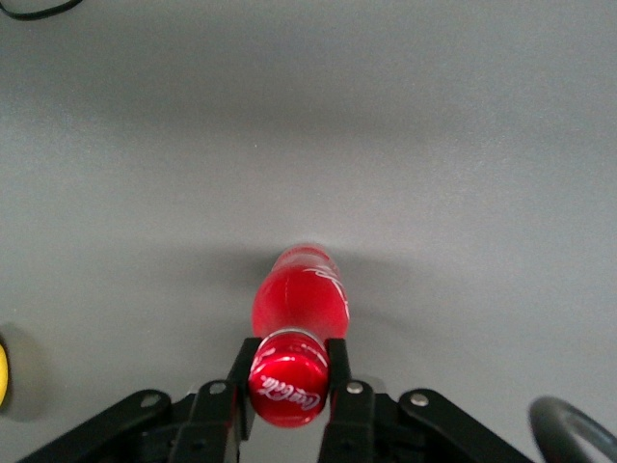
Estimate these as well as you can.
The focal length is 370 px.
Input: Distance of point (210, 226) relative to the coke bottle located at (300, 298)? Answer in a sentence.
Output: The vector from the coke bottle located at (300, 298) to point (210, 226) has a length of 0.157 meters.
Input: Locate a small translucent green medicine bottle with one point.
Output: I don't see any small translucent green medicine bottle in this image.
